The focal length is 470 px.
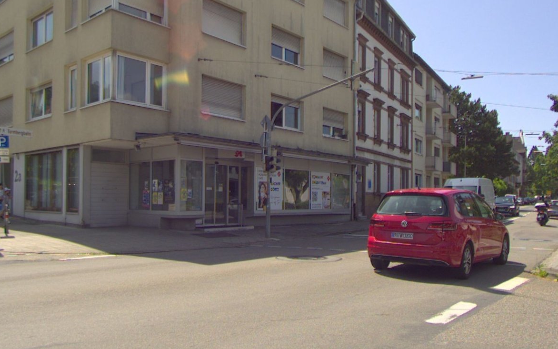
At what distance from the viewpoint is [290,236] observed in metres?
17.1

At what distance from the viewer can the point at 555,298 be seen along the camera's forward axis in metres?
7.05

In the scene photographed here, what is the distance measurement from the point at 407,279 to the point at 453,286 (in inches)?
31.6

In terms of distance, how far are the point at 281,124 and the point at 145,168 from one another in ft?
22.3

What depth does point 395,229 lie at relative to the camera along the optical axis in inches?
323

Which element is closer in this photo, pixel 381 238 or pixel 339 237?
pixel 381 238

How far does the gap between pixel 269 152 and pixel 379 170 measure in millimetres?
15954

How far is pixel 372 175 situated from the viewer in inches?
1234

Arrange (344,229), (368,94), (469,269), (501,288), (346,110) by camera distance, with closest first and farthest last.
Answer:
(501,288) → (469,269) → (344,229) → (346,110) → (368,94)

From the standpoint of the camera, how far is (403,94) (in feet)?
124

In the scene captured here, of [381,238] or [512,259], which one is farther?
[512,259]

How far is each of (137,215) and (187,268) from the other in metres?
9.54

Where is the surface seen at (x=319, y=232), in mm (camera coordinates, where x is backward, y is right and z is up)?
(-18921, 1597, -2220)

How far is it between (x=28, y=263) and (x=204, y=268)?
3610 mm

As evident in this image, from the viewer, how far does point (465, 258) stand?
8751 millimetres

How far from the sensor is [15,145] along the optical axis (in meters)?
19.9

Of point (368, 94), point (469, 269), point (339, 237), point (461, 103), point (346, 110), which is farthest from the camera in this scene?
point (461, 103)

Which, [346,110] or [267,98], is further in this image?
[346,110]

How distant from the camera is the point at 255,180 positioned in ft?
64.9

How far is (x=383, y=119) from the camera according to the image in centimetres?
3270

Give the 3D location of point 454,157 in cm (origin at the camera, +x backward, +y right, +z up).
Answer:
(-5716, 2023, 185)

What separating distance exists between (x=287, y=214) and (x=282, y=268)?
13494 mm

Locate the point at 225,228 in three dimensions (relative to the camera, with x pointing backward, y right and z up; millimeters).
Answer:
(-17869, -2057, -1984)
